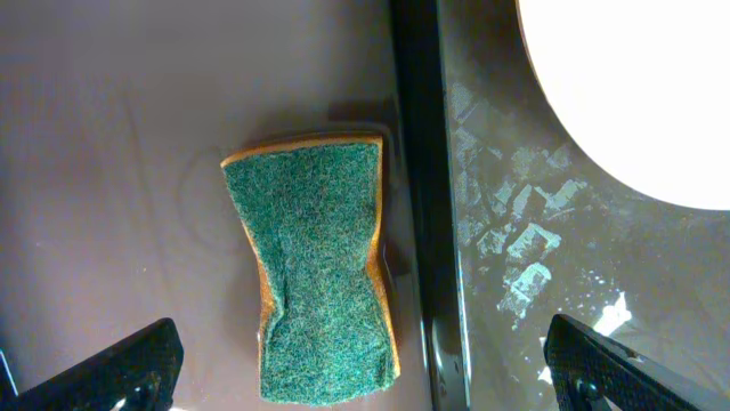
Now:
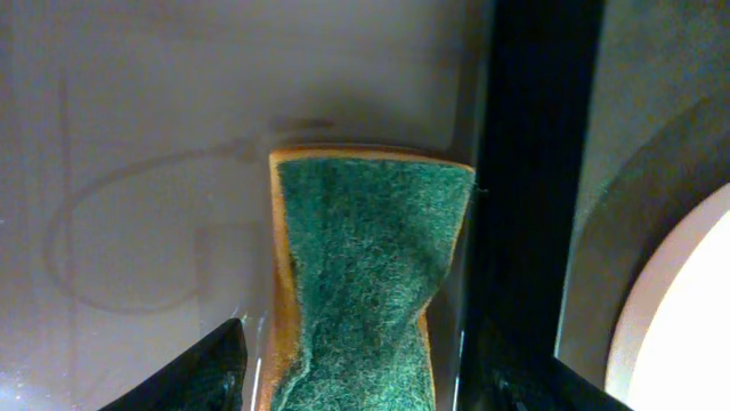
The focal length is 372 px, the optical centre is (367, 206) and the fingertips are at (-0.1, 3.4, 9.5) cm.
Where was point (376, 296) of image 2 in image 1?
[312, 251]
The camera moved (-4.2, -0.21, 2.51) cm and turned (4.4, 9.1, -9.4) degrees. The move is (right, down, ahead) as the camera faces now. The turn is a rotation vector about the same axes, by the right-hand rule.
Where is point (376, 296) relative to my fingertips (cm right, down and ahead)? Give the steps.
In image 1: (312, 251)
Lens distortion: small
Without the rotation = (312, 251) rotated by (-4.4, -9.1, 9.4) degrees = (239, 267)
Shift in x = 239 - 376 = -137 px
Pixels from centre = 239 - 367 = -128 px
Depth = (focal length * move right - pixels from centre * move ahead) / shift = (372 * (-4.2) - (-128) * 2.51) / (-137) = (-1562.4 - (-321.28)) / (-137) = -1241.12 / (-137) = 9.1 cm
Right of the camera = (x - centre x) * depth / focal length = (376 - 367) * 9.1 / 372 = 0.2 cm
Down from the camera = (y - centre y) * depth / focal length = (296 - 206) * 9.1 / 372 = 2.2 cm
Offset = (right, down, depth) - fingertips = (0.2, 2.2, 9.1) - (-0.1, 3.4, 9.5) = (0.3, -1.2, -0.4) cm
Between the fingers? maybe
